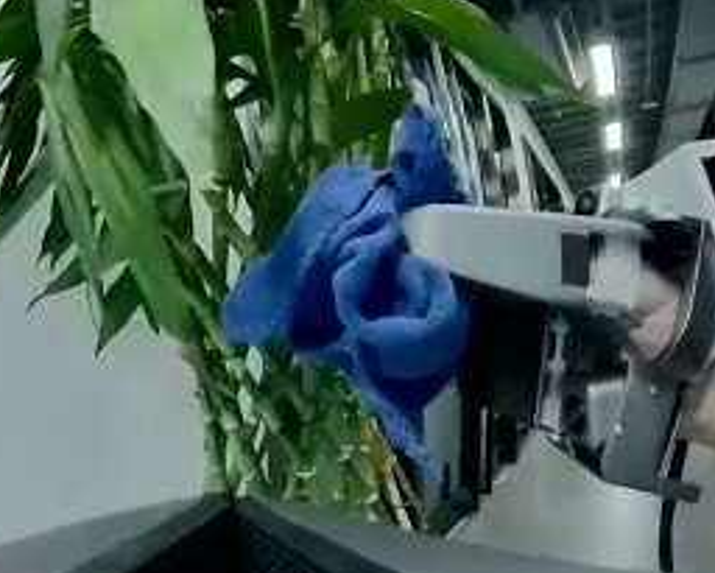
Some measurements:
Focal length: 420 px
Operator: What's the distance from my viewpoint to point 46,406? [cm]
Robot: Somewhere near 50.5 centimetres.
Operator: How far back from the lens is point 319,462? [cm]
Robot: I'd estimate 38.1 centimetres.
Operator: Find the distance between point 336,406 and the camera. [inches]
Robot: I'd estimate 15.2 inches.
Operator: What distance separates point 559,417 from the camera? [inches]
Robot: Maybe 8.5 inches.
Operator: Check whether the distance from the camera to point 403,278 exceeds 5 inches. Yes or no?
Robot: Yes
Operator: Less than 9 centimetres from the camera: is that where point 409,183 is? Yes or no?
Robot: No
